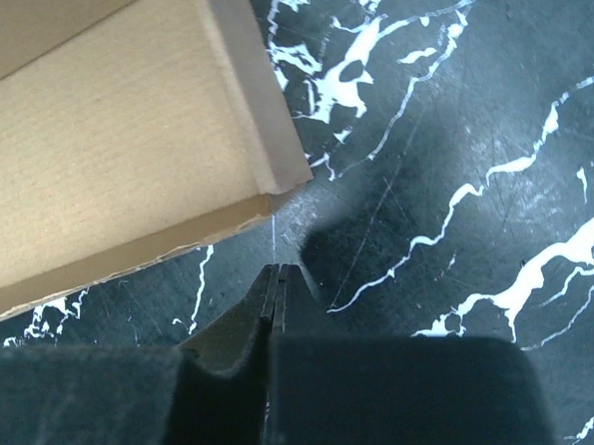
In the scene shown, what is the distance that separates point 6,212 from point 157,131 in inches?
3.71

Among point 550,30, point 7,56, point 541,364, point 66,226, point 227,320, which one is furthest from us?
point 66,226

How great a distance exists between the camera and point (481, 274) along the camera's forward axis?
15.6 cm

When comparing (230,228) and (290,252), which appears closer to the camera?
(230,228)

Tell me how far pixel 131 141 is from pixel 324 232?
9.1cm

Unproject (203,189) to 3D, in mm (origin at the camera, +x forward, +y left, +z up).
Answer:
(179, 39, 14)

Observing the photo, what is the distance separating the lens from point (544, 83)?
13.9 centimetres

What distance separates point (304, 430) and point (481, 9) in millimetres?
151

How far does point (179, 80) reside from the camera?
6.79 inches

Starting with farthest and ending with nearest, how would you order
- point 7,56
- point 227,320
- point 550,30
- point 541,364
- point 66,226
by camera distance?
point 66,226 → point 7,56 → point 541,364 → point 550,30 → point 227,320

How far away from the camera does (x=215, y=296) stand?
0.617 ft

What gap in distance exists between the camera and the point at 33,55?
18.4 centimetres

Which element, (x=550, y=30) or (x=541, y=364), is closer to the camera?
(x=550, y=30)

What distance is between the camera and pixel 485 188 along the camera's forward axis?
150mm

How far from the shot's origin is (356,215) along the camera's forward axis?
16.4 centimetres

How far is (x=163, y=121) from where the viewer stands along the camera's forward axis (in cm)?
17.8

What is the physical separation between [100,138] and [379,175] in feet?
0.395

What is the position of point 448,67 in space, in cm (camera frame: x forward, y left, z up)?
(14.6, -5.2, 5.3)

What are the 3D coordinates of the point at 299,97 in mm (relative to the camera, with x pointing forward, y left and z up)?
(161, -1, 47)

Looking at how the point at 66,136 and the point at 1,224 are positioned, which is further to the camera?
the point at 1,224

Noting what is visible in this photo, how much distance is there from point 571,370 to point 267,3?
17.4cm

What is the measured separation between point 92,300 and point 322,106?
0.465ft

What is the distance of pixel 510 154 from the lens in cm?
14.6
